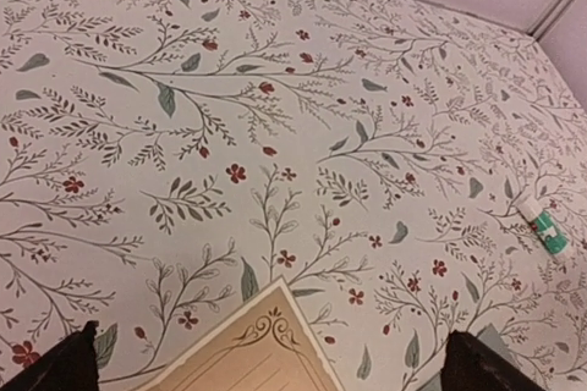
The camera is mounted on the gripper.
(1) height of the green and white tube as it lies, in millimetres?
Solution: approximately 23 millimeters
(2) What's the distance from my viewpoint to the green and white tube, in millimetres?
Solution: approximately 394 millimeters
